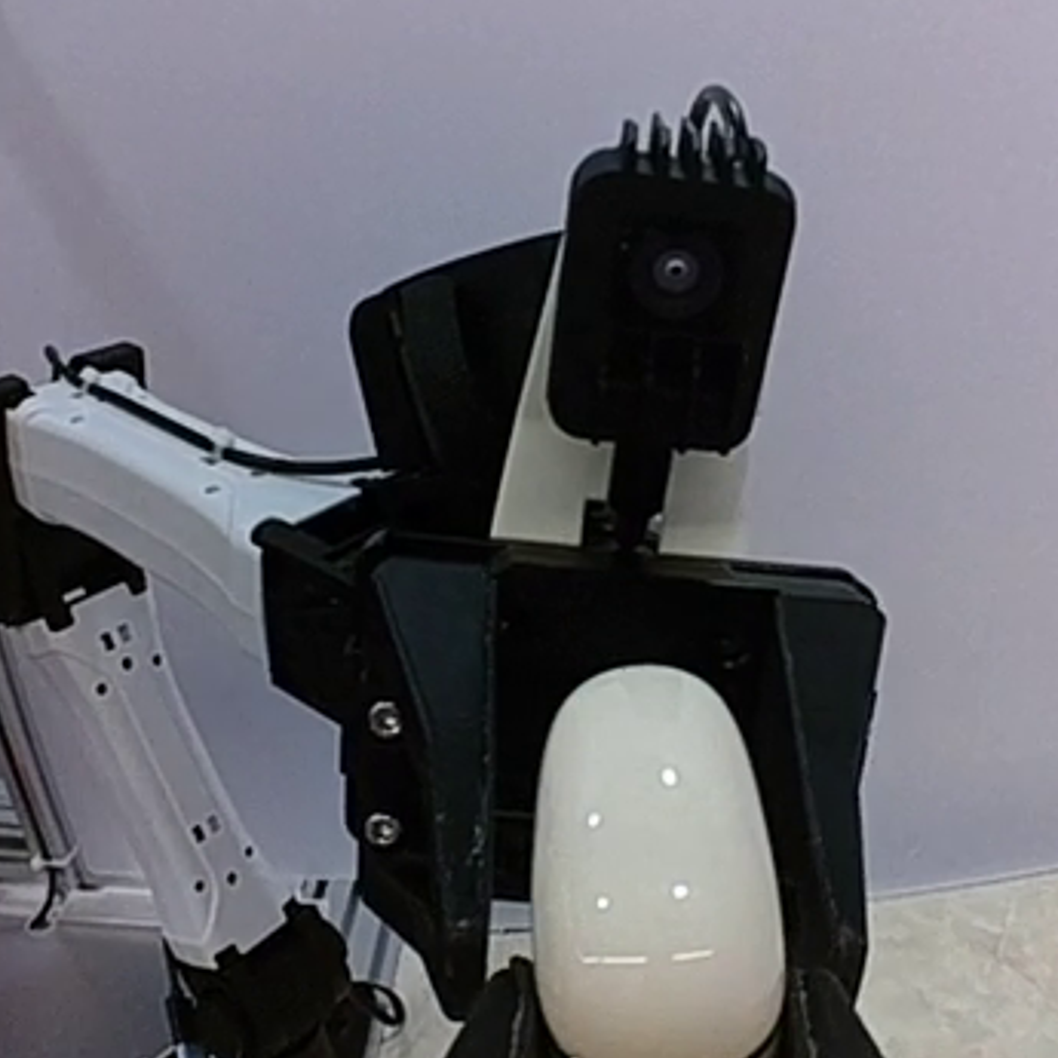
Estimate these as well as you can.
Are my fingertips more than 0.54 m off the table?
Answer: no
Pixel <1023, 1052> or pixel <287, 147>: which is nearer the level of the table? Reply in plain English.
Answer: It's pixel <1023, 1052>.
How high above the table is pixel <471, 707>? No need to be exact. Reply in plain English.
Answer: Its height is 0.44 m.
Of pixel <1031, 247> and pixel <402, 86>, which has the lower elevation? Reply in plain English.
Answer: It's pixel <1031, 247>.
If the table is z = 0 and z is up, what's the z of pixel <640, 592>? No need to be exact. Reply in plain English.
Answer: It's 0.44 m up.
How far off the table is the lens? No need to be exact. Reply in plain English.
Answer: It's 0.51 m up.
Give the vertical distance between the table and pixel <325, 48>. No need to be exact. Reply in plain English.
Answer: It's 0.59 m up.
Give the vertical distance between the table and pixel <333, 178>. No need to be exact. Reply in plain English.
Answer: It's 0.51 m up.
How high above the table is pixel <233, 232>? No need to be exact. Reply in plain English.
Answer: It's 0.49 m up.
